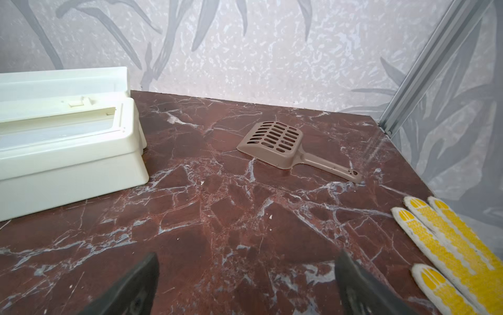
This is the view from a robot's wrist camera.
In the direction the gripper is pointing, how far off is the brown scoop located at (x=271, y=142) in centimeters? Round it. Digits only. 21
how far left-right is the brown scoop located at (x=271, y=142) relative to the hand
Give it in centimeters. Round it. 4 right
